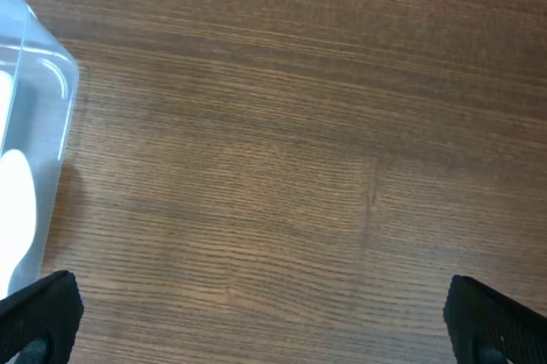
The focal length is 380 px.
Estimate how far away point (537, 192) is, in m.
0.235
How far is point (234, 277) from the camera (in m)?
0.219
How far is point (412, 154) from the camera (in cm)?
23.5
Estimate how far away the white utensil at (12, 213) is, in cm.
20.4
